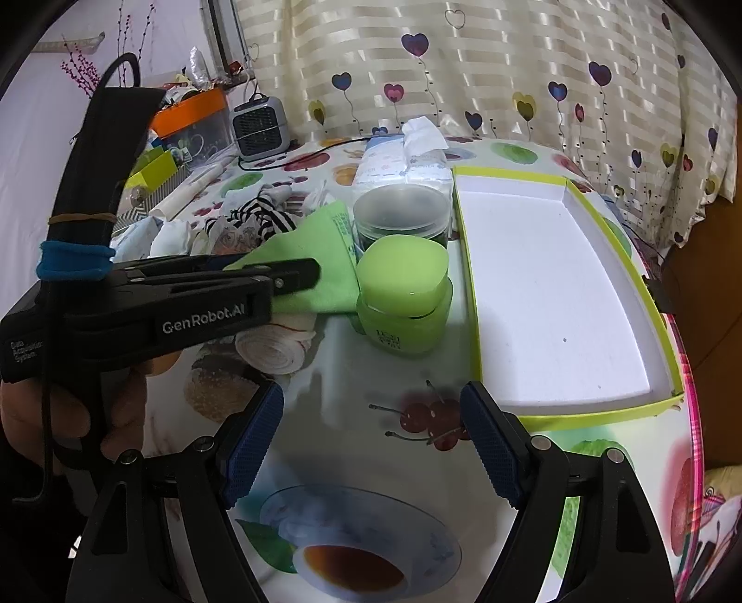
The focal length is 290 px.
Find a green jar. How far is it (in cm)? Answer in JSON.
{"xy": [405, 297], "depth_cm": 13.8}
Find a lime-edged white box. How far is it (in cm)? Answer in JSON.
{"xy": [557, 288], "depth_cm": 19.6}
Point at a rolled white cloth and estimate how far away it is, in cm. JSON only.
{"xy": [274, 348], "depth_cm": 15.8}
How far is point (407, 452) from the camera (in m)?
0.14
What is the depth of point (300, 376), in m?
0.18
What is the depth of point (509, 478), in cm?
6.5
